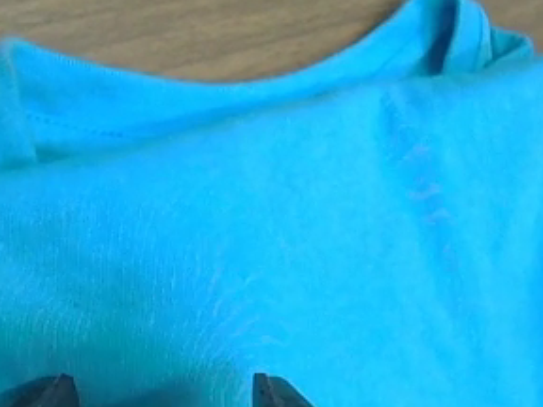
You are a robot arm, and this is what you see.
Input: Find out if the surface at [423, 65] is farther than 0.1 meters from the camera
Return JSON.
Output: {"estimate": true}
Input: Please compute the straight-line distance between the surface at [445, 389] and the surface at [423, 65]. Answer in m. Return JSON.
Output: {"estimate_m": 0.104}
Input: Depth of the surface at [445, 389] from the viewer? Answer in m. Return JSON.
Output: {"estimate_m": 0.224}
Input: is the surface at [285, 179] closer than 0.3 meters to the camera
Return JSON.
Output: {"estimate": true}
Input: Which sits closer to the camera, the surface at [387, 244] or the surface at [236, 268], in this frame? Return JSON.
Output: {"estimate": "surface at [236, 268]"}
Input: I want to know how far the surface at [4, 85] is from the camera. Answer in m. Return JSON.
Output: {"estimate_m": 0.143}
